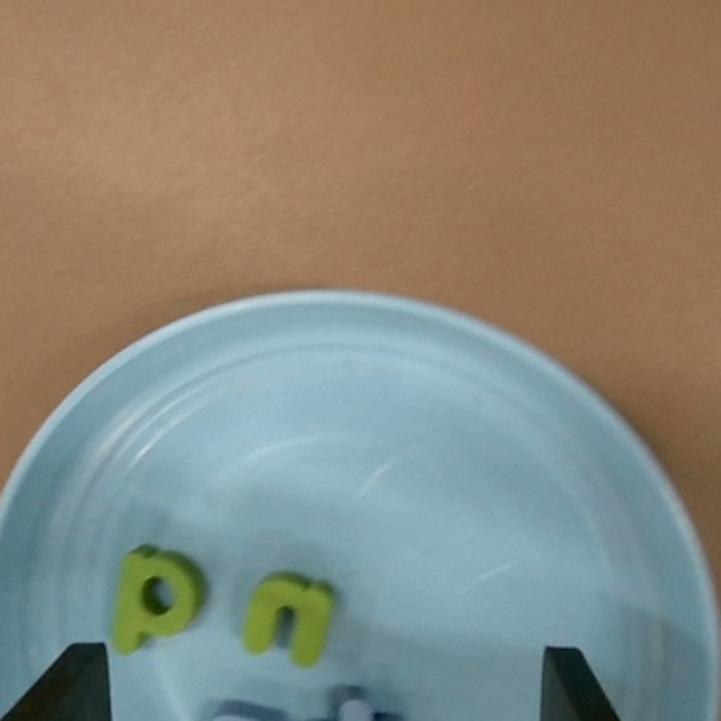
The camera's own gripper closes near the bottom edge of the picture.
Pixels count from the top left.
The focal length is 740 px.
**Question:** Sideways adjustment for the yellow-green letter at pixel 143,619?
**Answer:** From here, 0.056 meters left.

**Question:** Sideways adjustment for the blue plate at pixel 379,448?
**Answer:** From here, 0.013 meters right.

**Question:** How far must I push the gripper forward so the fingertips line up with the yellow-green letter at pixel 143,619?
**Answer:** Around 0.051 meters forward.

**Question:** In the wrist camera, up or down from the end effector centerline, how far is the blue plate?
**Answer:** Jog 0.047 meters up.

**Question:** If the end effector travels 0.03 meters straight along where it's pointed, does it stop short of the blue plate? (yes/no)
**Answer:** yes

